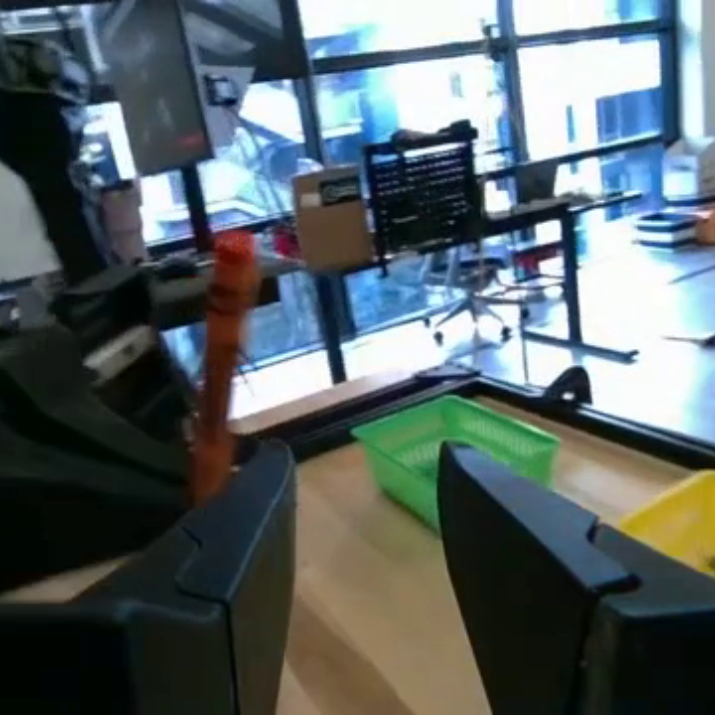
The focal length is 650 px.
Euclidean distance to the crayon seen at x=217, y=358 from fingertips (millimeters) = 44
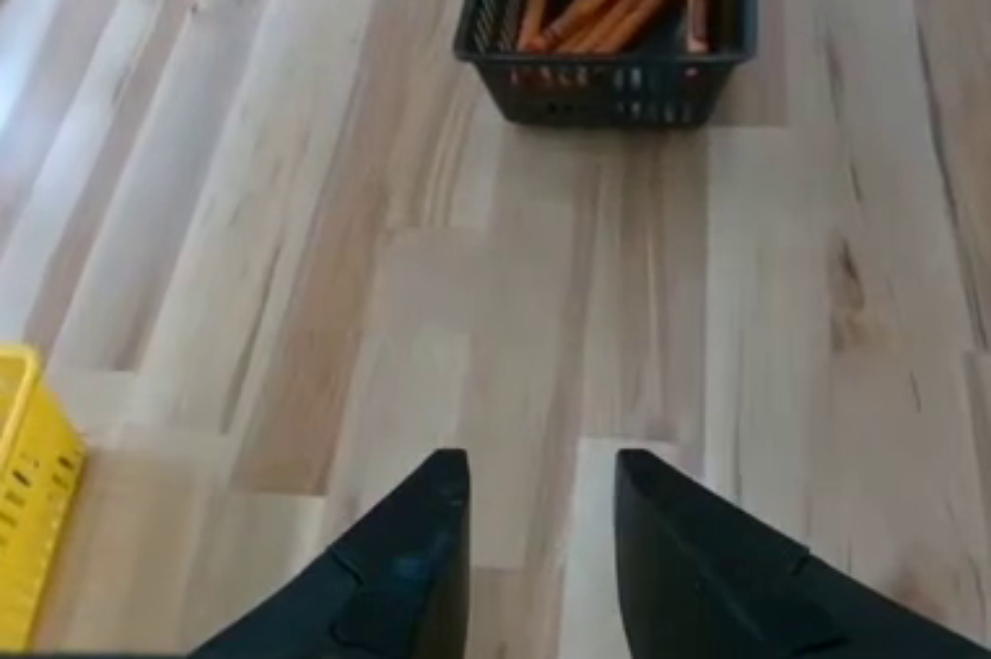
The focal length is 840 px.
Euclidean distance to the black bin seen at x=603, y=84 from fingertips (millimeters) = 257
